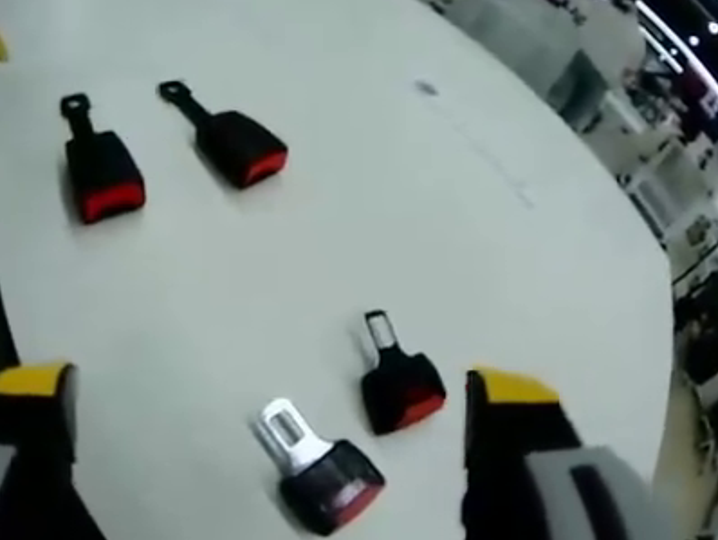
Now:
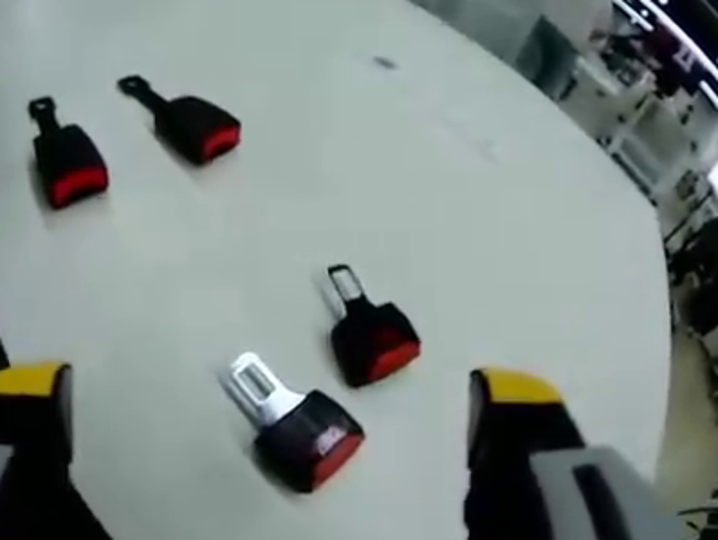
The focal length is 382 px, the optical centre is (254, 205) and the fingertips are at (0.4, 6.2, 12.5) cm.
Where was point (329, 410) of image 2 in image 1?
[355, 460]
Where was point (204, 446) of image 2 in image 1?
[226, 486]
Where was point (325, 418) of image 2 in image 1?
[351, 467]
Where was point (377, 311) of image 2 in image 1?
[409, 361]
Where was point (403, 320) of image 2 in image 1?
[432, 372]
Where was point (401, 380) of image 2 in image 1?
[425, 430]
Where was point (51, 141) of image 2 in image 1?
[84, 147]
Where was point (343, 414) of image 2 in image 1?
[368, 463]
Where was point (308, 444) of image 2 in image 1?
[333, 493]
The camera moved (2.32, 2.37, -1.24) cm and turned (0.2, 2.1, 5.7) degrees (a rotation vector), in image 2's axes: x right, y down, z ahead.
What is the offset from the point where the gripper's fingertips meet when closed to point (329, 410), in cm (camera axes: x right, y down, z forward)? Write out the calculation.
Match in image 1: (355, 460)
Lens distortion: too large to triangulate
Estimated depth ≈ 18.6 cm
Right of the camera ≈ 4.1 cm
Down from the camera ≈ 11.3 cm
Offset = (right, down, depth) - fingertips = (4.1, 11.3, 18.6) - (0.4, 6.2, 12.5) = (3.7, 5.1, 6.1) cm
Between the fingers? no
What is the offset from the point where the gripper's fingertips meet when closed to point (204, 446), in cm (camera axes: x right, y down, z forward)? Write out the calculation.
Match in image 1: (226, 486)
Lens distortion: too large to triangulate
Estimated depth ≈ 18.1 cm
Right of the camera ≈ -2.8 cm
Down from the camera ≈ 13.5 cm
Offset = (right, down, depth) - fingertips = (-2.8, 13.5, 18.1) - (0.4, 6.2, 12.5) = (-3.2, 7.3, 5.6) cm
Between the fingers? no
